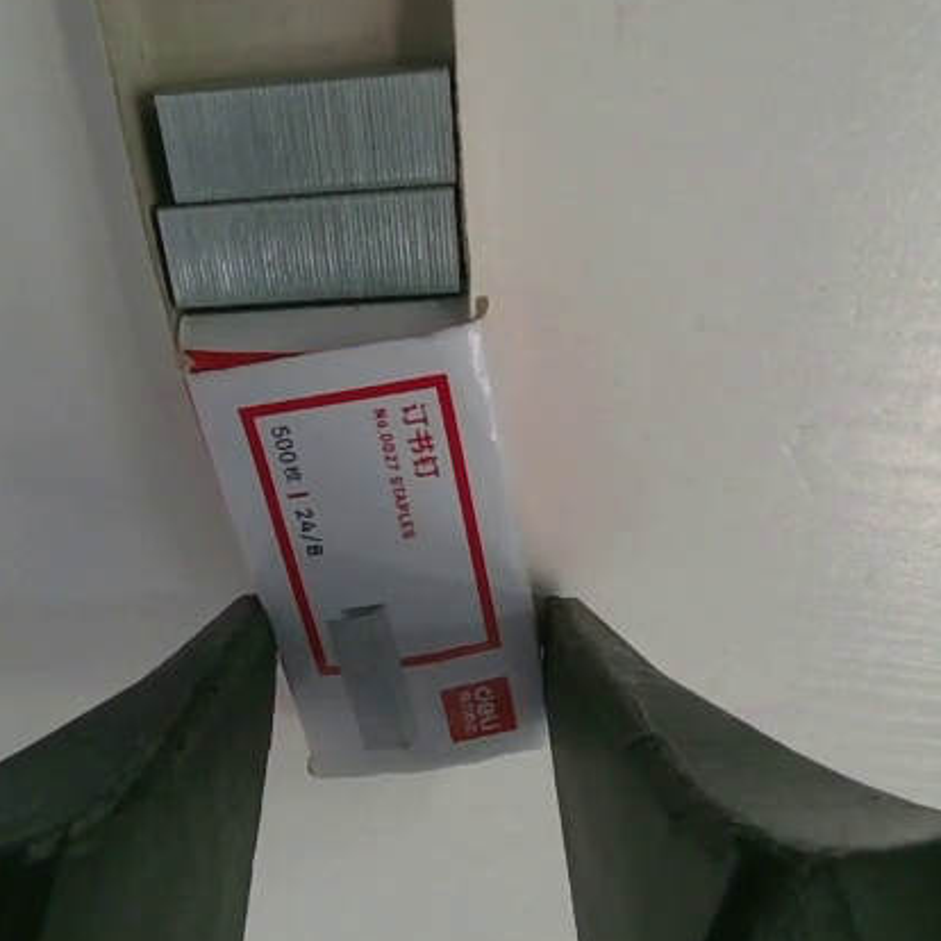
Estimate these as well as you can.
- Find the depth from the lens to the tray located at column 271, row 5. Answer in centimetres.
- It's roughly 10.9 centimetres from the lens.
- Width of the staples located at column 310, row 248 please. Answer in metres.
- It measures about 0.012 metres.
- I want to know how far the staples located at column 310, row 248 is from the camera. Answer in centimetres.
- Estimated at 11.6 centimetres.
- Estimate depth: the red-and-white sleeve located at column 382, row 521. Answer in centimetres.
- It's roughly 12.8 centimetres from the lens.
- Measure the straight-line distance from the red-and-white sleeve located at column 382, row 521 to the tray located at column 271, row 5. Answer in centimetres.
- 6.2 centimetres or so.
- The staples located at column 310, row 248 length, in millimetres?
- It comes to about 35 millimetres.
